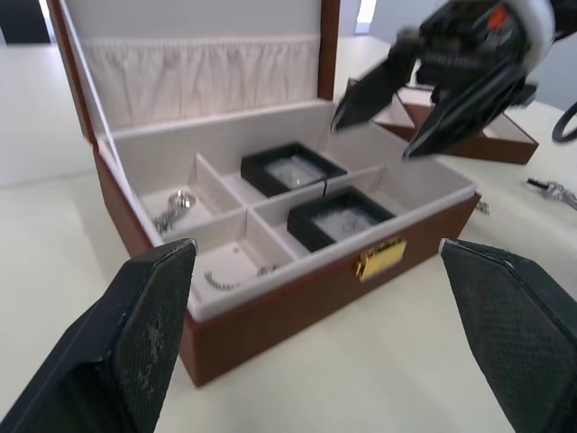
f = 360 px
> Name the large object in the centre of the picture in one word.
box
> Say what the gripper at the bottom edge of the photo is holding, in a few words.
nothing
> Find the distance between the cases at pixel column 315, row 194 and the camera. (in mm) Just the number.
283
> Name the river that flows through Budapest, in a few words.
the Danube
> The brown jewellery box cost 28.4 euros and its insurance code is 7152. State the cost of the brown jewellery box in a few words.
28.4 euros
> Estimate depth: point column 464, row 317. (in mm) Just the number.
88
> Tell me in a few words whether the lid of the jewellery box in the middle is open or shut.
it is open
